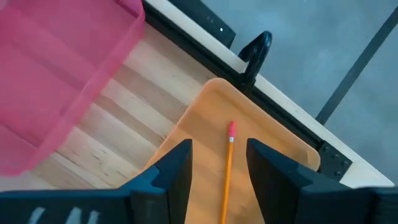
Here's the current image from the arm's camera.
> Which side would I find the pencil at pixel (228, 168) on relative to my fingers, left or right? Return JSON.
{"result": "right"}
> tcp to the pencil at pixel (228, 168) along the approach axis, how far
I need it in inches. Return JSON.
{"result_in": 6.6}
